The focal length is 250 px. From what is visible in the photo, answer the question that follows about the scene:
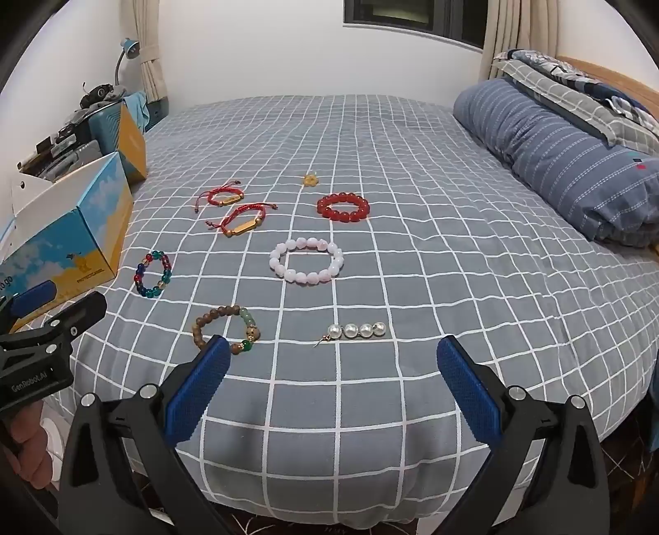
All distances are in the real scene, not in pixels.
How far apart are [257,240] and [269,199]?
0.333ft

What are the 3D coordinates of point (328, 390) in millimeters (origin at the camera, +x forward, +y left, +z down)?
(169, 5, 89)

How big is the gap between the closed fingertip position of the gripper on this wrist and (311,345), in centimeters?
7.6

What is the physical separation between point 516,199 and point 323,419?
1.702 ft

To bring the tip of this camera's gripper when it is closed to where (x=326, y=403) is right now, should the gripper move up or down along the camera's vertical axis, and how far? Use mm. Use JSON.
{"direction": "down", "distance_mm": 60}

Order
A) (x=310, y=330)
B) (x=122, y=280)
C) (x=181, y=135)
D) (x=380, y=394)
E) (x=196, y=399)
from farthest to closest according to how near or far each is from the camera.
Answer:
(x=181, y=135)
(x=122, y=280)
(x=310, y=330)
(x=380, y=394)
(x=196, y=399)

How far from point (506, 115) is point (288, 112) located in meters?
0.791

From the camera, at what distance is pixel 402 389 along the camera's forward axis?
0.565 ft

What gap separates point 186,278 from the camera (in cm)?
25.1

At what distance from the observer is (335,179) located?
1.412ft

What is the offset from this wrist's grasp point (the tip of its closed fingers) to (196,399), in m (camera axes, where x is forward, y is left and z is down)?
(-0.059, 0.050, 0.009)

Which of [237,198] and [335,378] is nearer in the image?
[335,378]

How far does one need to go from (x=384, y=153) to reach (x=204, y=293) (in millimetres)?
531

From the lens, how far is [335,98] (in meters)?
0.944

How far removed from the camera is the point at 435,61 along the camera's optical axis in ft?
2.719

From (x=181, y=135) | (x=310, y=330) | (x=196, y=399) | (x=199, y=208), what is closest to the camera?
(x=196, y=399)

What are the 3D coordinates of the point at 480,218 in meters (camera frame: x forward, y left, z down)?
(0.345, -0.226, -0.077)

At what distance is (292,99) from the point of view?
95.3cm

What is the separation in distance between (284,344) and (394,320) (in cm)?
9.8

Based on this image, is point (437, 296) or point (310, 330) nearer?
point (310, 330)

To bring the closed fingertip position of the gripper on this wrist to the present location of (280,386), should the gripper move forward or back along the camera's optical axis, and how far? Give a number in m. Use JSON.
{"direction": "forward", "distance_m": 0.040}

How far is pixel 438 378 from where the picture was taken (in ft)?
0.585

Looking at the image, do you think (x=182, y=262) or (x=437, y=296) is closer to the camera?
(x=437, y=296)

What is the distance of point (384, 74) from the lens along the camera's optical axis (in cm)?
91.2

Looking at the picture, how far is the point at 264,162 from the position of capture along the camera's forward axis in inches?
19.63

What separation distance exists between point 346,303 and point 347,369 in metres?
0.067

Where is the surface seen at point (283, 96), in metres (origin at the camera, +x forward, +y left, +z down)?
(0.980, 0.244, -0.811)
